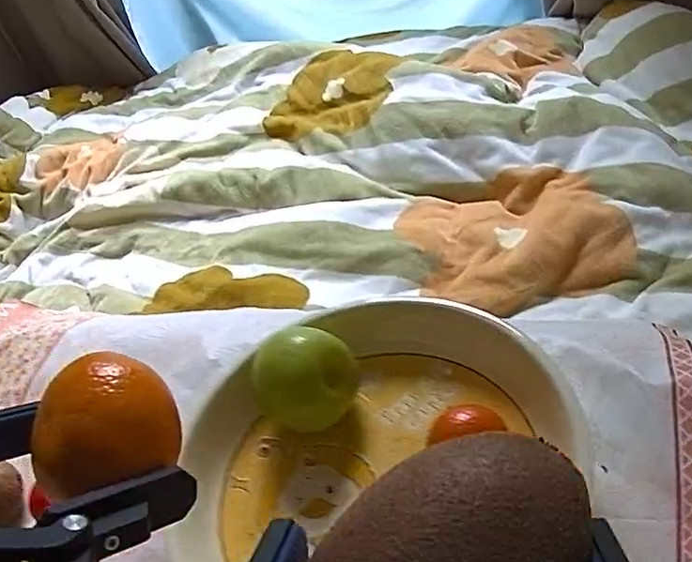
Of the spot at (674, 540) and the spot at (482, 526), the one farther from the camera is the spot at (674, 540).
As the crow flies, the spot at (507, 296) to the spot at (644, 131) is 31.7 cm.
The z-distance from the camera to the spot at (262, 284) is 69.3 cm.
